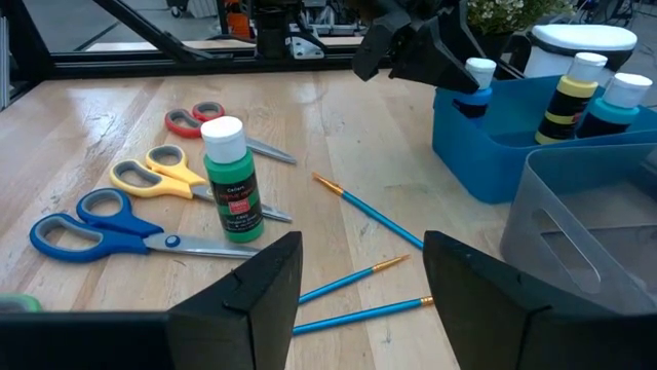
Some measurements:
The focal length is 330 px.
Prompt: How far from the tips of my gripper is the blue paint bottle near (612, 113), in mm?
Response: 311 mm

Prompt: You're trying to reach the green paint bottle near (229, 155). Move left or right?
Response: left

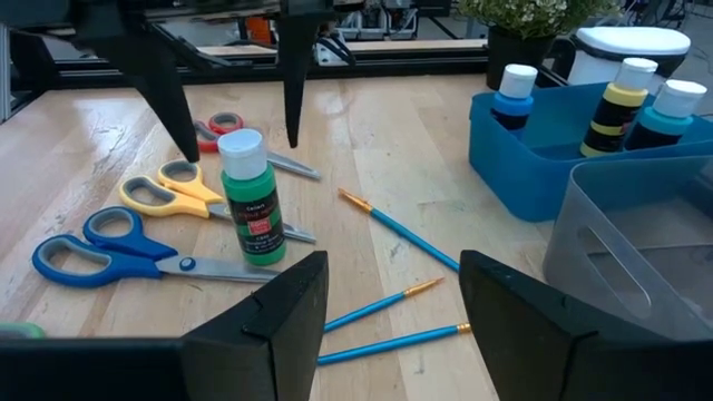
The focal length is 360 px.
Prompt: How far from the tips of my gripper is the green paint bottle near (248, 173), in mm?
Response: 140 mm

Prompt: You're trying to reach the blue bin near (524, 167). Move left or right?
Response: right

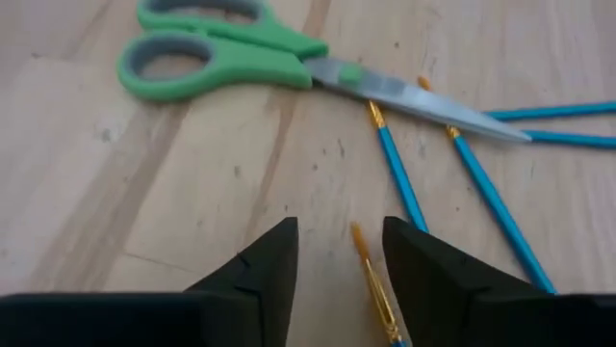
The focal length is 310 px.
Prompt: How far from the tips of my gripper is the green scissors near (257, 52), in mm?
Response: 92 mm

Prompt: You're trying to reach the grey blade near (377, 87). Move left or right?
Response: right

